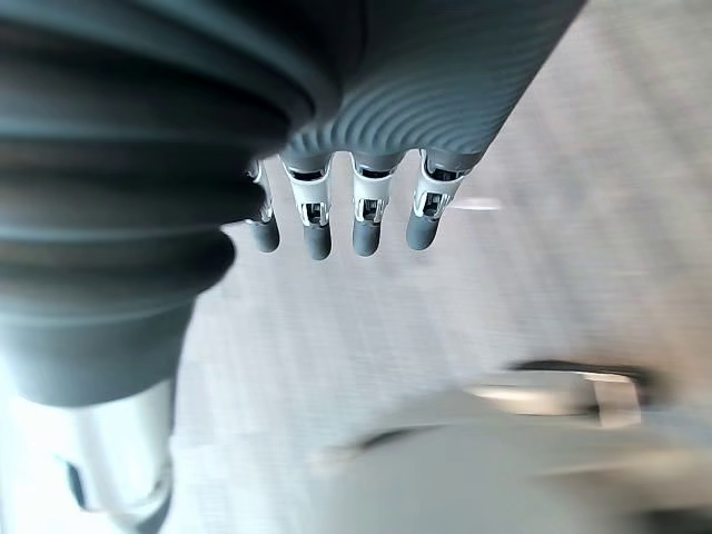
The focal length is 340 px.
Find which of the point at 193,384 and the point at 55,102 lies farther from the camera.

point at 193,384

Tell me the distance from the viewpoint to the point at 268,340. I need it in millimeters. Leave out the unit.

763

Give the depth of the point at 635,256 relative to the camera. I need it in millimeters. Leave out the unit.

439

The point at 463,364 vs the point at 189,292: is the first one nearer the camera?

No.

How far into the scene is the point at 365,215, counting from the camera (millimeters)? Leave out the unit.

168

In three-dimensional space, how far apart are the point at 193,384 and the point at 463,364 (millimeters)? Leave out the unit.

709

